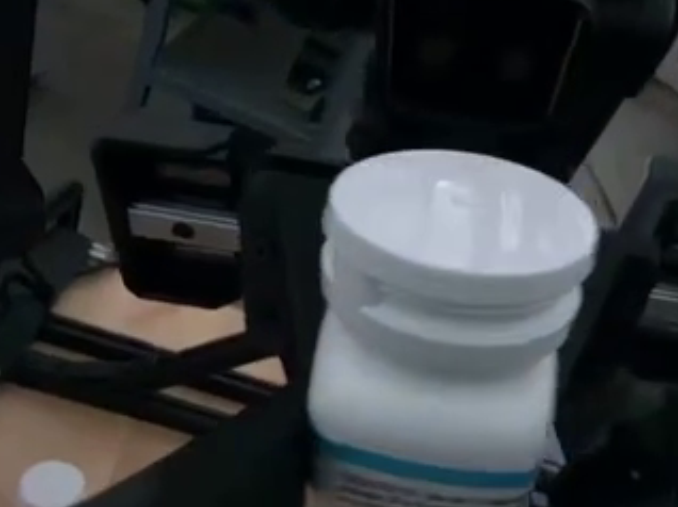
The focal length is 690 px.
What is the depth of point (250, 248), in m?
0.164
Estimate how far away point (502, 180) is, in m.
0.104
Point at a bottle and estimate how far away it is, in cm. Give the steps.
Pixel: (461, 237)
Endpoints: (309, 381), (547, 433)
Span in the image = sqrt((547 - 309)^2 + (433 - 381)^2) = 244 px
True span: about 3.4 cm
Depth = focal length * true span / span in the image = 690 * 3.4 / 244 = 9.6 cm
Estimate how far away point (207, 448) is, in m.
0.080
